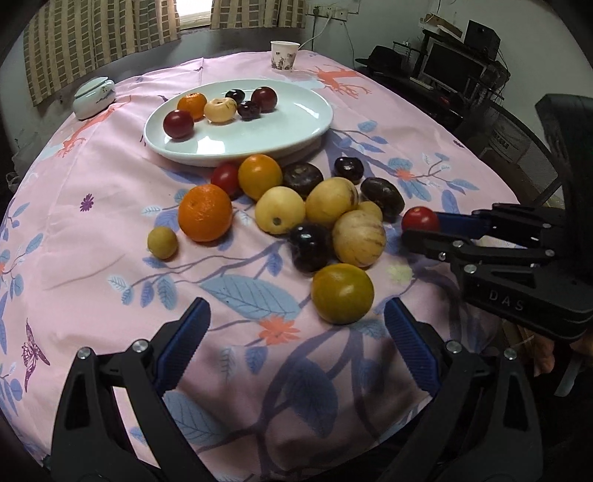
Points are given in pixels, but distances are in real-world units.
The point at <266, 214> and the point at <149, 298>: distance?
11.1 cm
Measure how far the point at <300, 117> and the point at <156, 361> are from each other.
32.5 cm
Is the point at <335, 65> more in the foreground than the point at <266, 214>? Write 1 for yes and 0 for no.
0
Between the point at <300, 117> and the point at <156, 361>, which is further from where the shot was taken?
the point at <300, 117>
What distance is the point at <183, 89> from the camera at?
39.0 cm
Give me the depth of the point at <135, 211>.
18.5 cm
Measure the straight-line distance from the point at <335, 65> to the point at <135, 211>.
63.3 cm
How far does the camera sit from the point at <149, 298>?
14.0 cm
